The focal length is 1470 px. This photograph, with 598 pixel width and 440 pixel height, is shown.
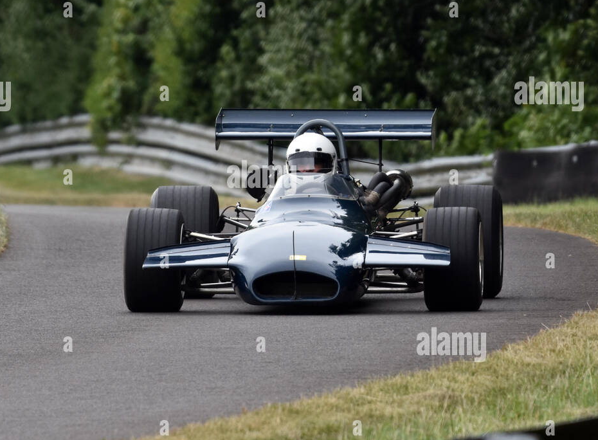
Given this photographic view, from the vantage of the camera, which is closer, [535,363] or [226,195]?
[535,363]

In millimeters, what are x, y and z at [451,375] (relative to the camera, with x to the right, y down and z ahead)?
(818, 832, 7921)

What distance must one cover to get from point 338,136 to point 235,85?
51.6 ft

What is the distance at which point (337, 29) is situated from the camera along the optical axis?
26.0 metres

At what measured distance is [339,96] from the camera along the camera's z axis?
2540 centimetres

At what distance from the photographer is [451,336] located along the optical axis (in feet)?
30.5

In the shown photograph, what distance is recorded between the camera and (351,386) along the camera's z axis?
7.79 meters

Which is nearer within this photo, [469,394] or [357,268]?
[469,394]

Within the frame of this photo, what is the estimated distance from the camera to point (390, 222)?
42.1ft

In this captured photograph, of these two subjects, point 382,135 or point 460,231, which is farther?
point 382,135

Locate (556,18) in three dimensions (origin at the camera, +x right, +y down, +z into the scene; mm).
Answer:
(4335, -3384, 24872)

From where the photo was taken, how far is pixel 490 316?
34.5ft

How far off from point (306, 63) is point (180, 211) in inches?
613

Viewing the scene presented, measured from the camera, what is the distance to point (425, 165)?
21.7 meters

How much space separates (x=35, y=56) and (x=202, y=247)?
969 inches

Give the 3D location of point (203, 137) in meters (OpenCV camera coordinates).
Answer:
(-1.73, -1.50, 26.63)

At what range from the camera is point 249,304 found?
37.5 ft

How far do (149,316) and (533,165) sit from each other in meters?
10.1

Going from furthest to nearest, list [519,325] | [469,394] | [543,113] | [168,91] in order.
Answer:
[168,91] → [543,113] → [519,325] → [469,394]

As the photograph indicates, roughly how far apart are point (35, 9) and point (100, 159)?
279 inches

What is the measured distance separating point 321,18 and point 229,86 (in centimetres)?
245

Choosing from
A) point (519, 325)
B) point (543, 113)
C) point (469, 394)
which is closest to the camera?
point (469, 394)

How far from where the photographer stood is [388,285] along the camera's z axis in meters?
11.2
